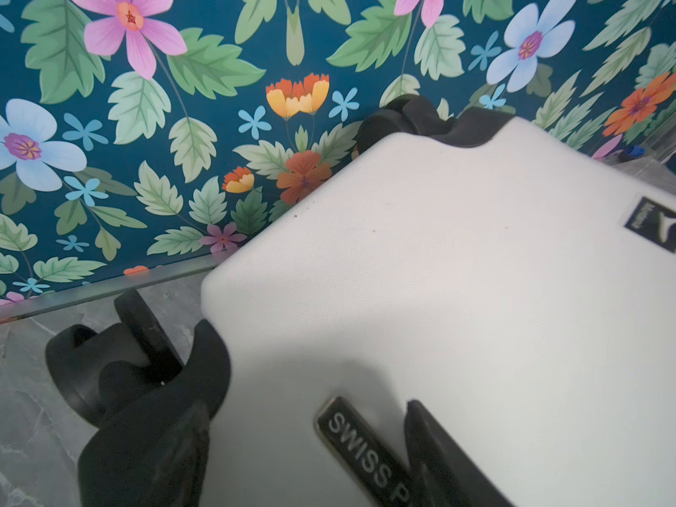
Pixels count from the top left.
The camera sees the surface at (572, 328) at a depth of 13.1 cm.
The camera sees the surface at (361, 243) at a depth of 13.5 cm.
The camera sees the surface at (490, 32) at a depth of 29.0 cm.
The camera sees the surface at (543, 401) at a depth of 11.6 cm.
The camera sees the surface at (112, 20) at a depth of 18.4 cm.
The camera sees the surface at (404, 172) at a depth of 15.9 cm.
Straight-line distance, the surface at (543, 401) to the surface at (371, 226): 9.4 cm.
